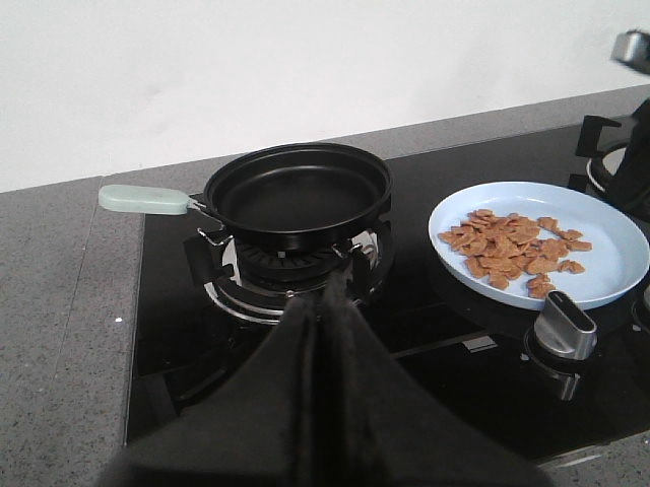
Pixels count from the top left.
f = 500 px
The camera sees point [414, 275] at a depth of 456 mm.
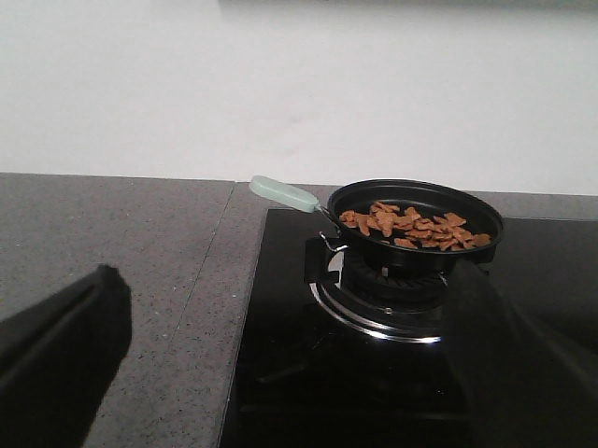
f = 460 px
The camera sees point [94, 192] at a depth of 667 mm.
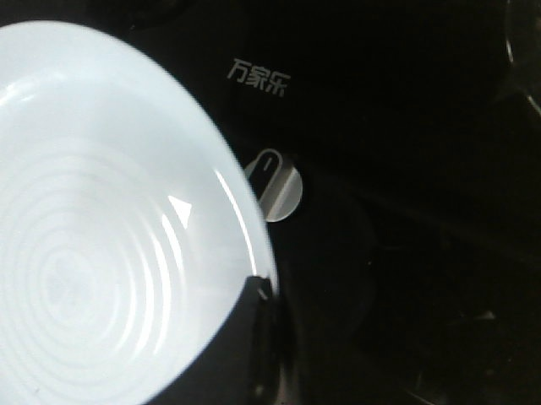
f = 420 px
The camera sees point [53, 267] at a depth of 146 mm.
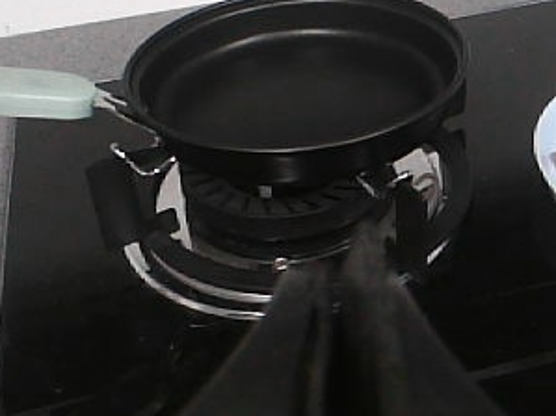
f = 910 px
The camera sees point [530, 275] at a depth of 423 mm.
